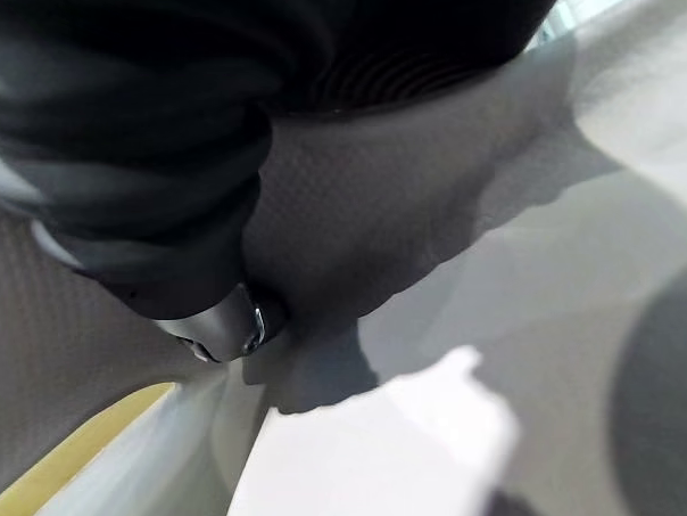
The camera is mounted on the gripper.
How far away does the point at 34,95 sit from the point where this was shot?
4.1 cm
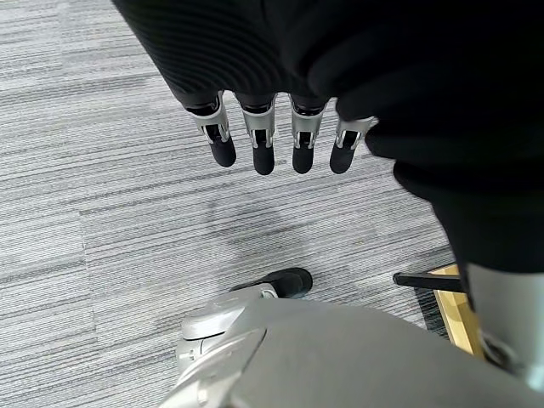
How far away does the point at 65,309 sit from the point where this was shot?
48.5 cm
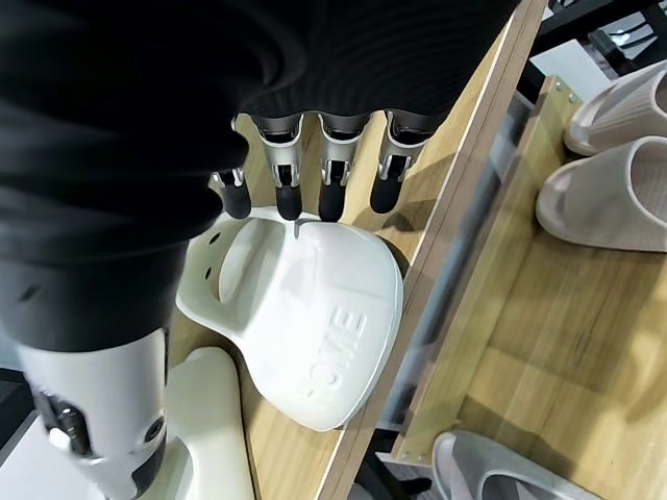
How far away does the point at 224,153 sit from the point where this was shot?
6.1 cm
